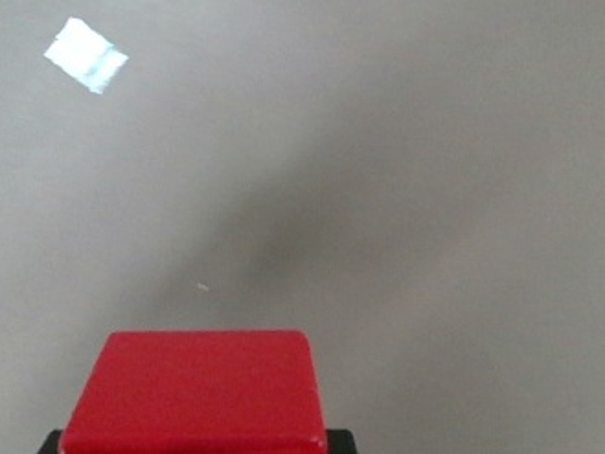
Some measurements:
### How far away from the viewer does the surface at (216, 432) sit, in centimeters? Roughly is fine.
13 cm

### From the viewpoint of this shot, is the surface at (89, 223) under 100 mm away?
Nope

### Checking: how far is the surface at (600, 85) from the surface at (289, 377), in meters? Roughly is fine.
0.30 m

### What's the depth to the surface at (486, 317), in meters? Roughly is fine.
0.40 m

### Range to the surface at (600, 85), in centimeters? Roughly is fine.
39 cm

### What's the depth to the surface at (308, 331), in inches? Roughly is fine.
15 in

